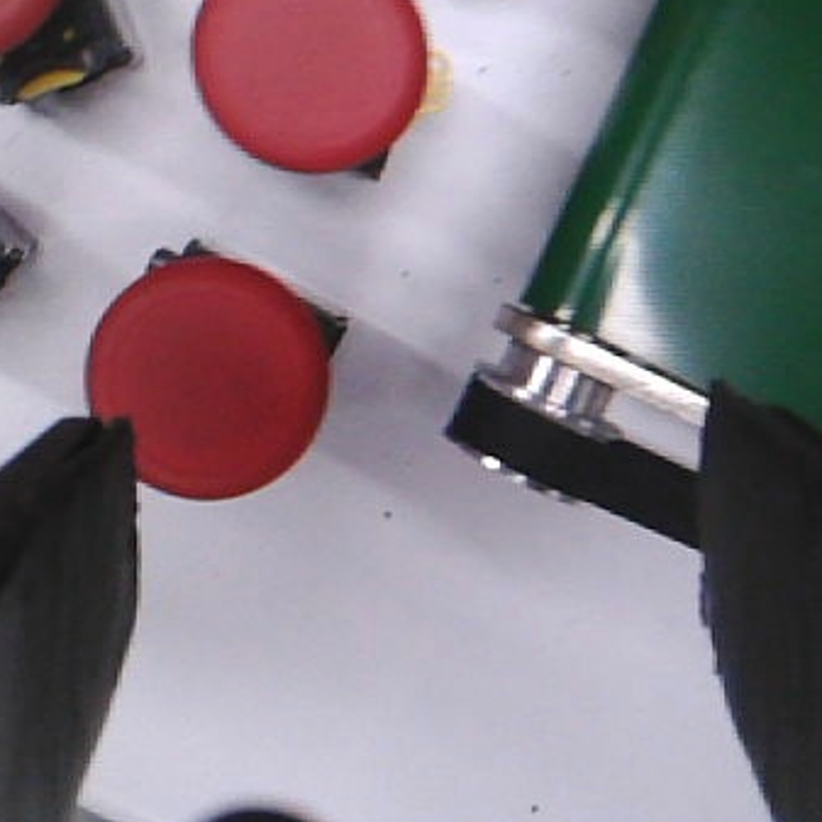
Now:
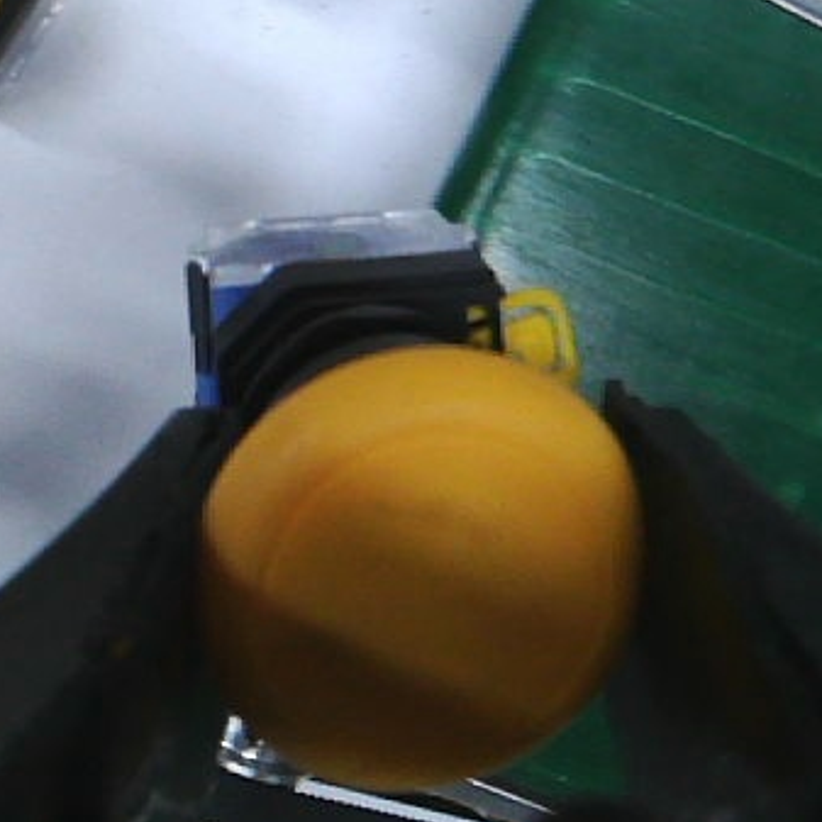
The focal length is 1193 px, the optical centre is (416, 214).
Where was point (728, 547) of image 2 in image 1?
on the gripper
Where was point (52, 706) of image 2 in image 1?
on the gripper
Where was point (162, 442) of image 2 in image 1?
on the gripper
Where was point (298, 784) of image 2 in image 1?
[593, 420]
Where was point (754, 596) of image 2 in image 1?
on the gripper
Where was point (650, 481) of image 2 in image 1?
on the gripper
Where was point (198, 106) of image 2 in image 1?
out of view
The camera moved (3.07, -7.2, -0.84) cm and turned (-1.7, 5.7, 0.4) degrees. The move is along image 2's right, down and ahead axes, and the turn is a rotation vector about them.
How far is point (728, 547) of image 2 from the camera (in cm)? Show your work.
Match in image 1: it moves with the camera, so can't triangulate
Depth by eye ≈ 9.0 cm
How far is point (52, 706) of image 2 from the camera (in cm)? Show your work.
Match in image 1: it moves with the camera, so can't triangulate
Depth by eye ≈ 6.8 cm
